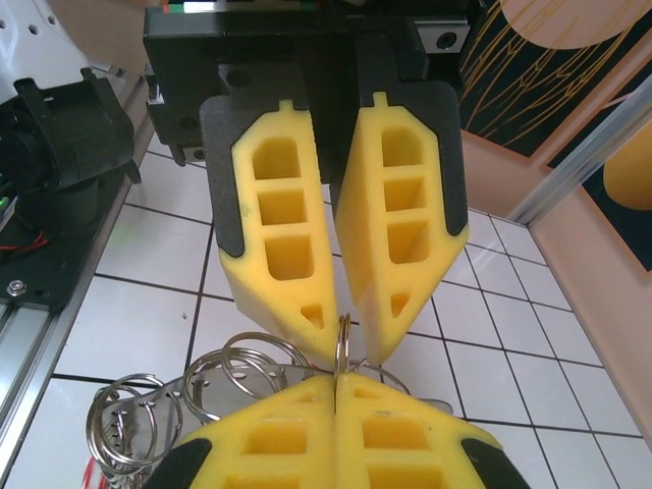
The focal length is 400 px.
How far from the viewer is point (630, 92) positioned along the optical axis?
2.194 ft

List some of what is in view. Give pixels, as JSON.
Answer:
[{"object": "keyring", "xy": [343, 341]}]

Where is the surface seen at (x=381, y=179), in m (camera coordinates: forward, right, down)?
(0.097, 0.013, -0.017)

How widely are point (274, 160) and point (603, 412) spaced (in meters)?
0.63

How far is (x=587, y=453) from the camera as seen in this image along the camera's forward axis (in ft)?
1.56

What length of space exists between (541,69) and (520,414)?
520 mm

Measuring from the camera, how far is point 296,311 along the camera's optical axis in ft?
0.30

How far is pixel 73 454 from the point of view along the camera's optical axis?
0.919 feet

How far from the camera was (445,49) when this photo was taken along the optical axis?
12.3 centimetres

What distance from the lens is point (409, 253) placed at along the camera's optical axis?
4.23 inches

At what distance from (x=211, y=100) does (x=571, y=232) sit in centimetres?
83.5

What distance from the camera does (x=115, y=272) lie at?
1.256 feet

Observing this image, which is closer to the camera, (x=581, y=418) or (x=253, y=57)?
(x=253, y=57)

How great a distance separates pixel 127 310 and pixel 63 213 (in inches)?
3.99

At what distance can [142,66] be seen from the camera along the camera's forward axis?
59.6 cm

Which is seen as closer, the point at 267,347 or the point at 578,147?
the point at 267,347

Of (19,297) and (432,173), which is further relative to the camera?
(19,297)

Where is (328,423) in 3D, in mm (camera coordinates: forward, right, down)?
(68, 0, 30)
